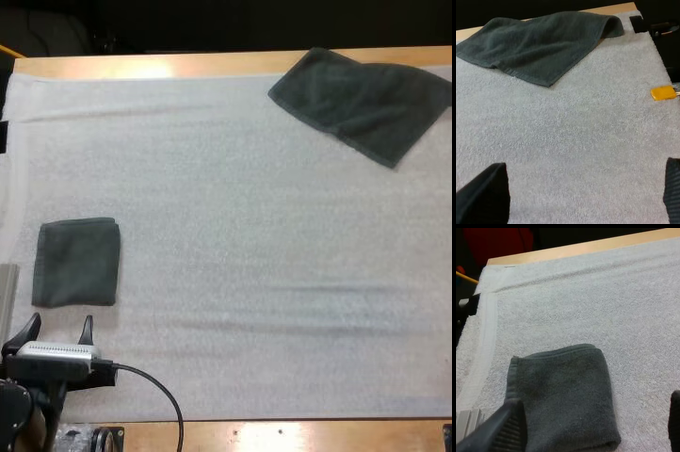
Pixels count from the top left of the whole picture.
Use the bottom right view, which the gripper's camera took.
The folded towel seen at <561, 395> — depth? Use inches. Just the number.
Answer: 14.2
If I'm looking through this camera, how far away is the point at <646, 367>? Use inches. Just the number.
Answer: 15.4
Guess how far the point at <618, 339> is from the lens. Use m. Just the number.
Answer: 0.441
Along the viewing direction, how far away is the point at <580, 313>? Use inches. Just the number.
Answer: 19.8
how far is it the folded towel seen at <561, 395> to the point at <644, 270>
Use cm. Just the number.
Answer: 32.6
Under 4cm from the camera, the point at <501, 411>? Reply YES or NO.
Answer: NO
